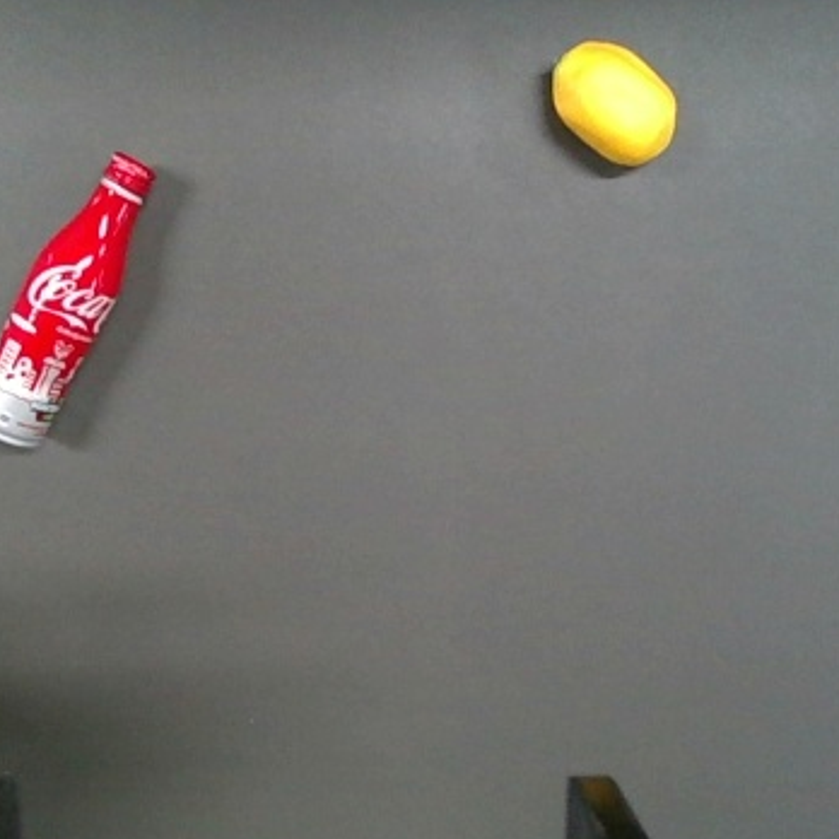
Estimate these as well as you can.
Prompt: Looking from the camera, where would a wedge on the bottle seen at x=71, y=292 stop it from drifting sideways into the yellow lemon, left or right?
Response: Right.

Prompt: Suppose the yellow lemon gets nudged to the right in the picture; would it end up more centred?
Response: No.

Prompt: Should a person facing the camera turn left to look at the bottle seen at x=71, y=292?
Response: No.

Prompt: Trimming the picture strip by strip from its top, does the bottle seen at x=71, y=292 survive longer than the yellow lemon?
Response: Yes.

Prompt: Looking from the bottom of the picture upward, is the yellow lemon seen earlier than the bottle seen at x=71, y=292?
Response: No.

